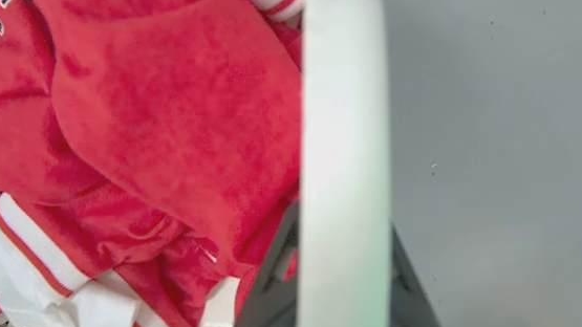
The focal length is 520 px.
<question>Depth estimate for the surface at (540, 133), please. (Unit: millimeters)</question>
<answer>400</answer>
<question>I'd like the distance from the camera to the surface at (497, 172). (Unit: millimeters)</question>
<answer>413</answer>
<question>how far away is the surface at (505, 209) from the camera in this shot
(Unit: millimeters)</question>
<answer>409</answer>
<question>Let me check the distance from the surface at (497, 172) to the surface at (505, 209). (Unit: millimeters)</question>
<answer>31</answer>
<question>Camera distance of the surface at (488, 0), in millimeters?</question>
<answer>401</answer>
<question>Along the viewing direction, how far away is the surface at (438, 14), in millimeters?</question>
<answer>412</answer>
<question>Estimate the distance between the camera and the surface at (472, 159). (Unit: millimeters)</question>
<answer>419</answer>
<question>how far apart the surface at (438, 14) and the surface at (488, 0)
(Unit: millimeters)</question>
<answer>39</answer>
